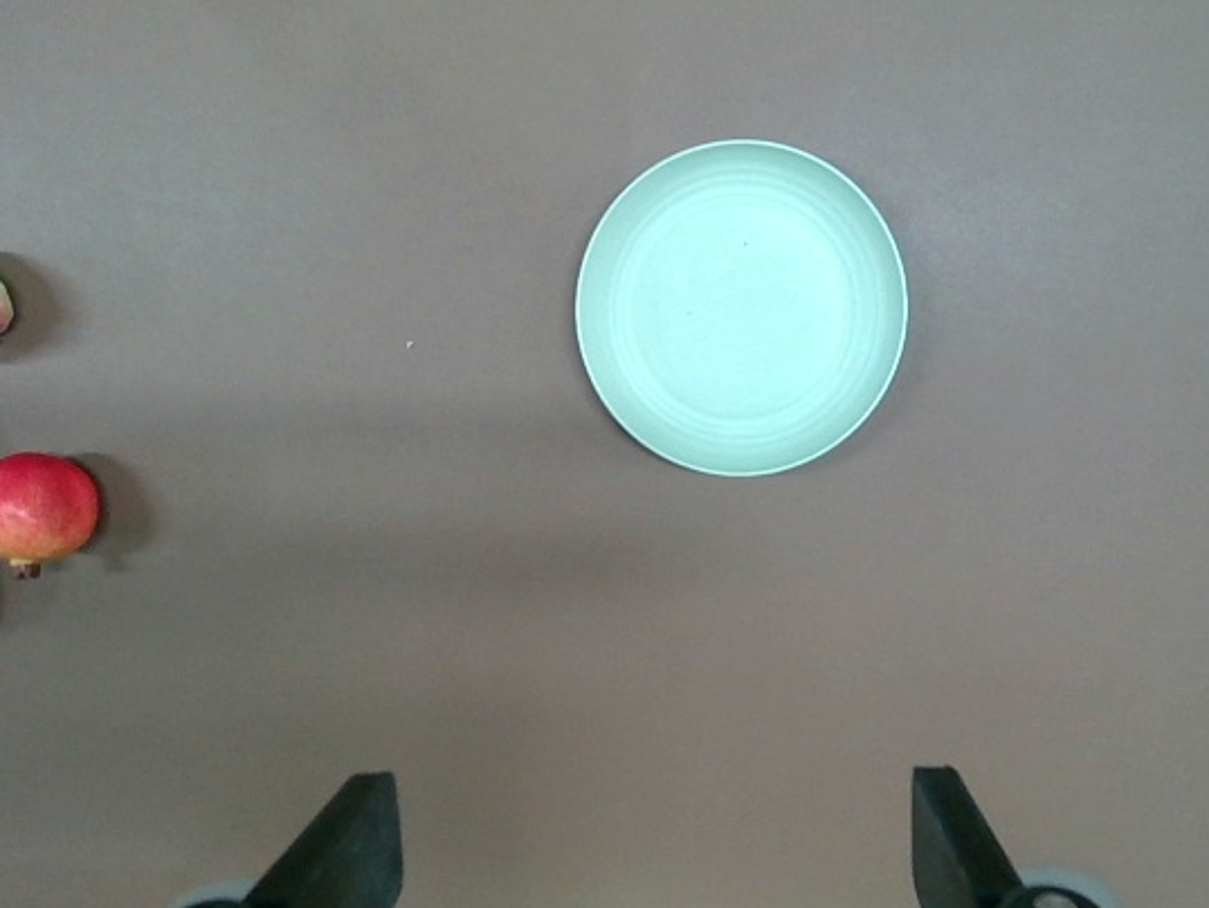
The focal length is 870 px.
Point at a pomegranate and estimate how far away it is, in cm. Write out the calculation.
Pixel: (41, 493)
Opposite edges: (43, 455), (43, 560)
Span in the image = 560 − 455 = 105 px
Real span ≈ 7.4 cm
Depth = focal length × real span ÷ span in the image = 870 × 7.4 ÷ 105 = 61.3 cm
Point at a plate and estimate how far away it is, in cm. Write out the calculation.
Pixel: (740, 279)
Opposite edges: (741, 140), (741, 475)
Span in the image = 475 − 140 = 335 px
Real span ≈ 22.7 cm
Depth = focal length × real span ÷ span in the image = 870 × 22.7 ÷ 335 = 59.0 cm
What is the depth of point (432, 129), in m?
0.593
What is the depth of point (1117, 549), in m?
0.630
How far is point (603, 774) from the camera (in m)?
0.670
